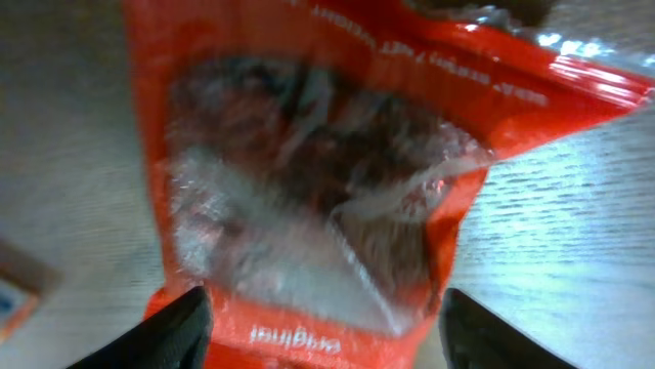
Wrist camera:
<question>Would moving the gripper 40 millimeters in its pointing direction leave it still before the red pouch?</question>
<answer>no</answer>
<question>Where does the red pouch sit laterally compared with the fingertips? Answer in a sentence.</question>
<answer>The horizontal offset in the image from the tool tip to the red pouch is 49 millimeters right.</answer>
